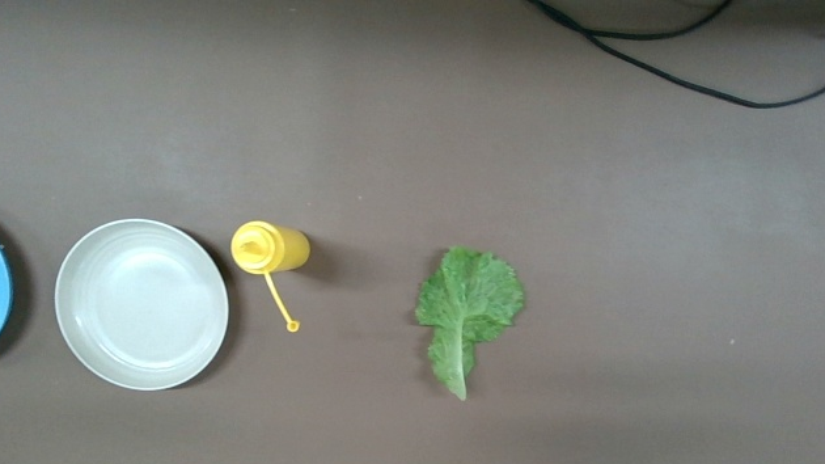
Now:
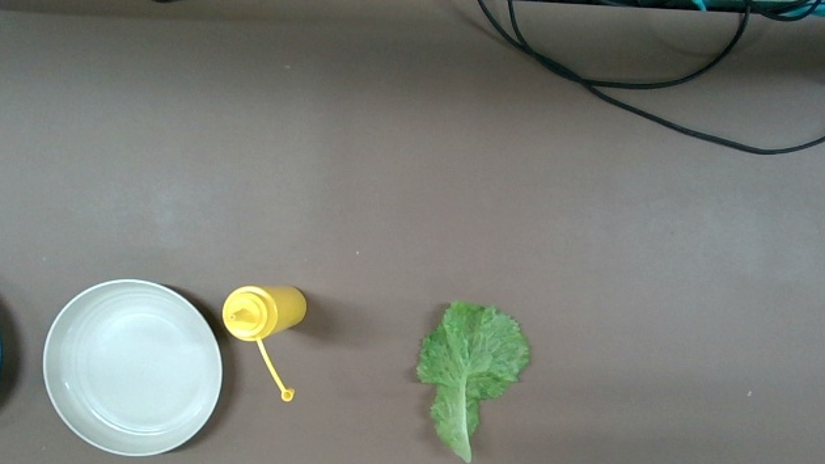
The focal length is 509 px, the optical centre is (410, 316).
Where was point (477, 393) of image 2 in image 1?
[472, 336]
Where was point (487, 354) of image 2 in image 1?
[483, 298]
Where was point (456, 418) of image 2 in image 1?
[452, 358]
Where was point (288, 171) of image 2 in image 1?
[293, 115]
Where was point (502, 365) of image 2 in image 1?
[497, 308]
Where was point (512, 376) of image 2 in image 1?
[507, 320]
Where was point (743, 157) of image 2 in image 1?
[737, 111]
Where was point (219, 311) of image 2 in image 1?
[226, 249]
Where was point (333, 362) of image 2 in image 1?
[335, 304]
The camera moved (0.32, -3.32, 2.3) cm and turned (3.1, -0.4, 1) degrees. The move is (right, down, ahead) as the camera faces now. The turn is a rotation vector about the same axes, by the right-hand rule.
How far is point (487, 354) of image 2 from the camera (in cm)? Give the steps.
Match in image 1: (483, 298)
Lens distortion: small
With the camera's turn undone = (483, 298) rotated by (-3.1, 0.4, -1) degrees = (487, 324)
Shift in y = 324 − 354 = -30 px
Pixels from centre = 324 − 316 = 8 px
Depth = (focal length × move down − pixels from centre × move ahead) ÷ shift = (509 × (-3.32) − 8 × 2.3) ÷ (-30) = (-1689.88 − 18.4) ÷ (-30) = -1708.28 ÷ (-30) = 56.9 cm
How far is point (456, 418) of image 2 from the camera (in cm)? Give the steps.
Match in image 1: (452, 358)
Lens distortion: small
With the camera's turn undone = (452, 358) rotated by (-3.1, 0.4, -1) degrees = (457, 385)
Shift in y = 385 − 418 = -33 px
Pixels from centre = 385 − 316 = 69 px
Depth = (focal length × move down − pixels from centre × move ahead) ÷ shift = (509 × (-3.32) − 69 × 2.3) ÷ (-33) = (-1689.88 − 158.7) ÷ (-33) = -1848.58 ÷ (-33) = 56.0 cm
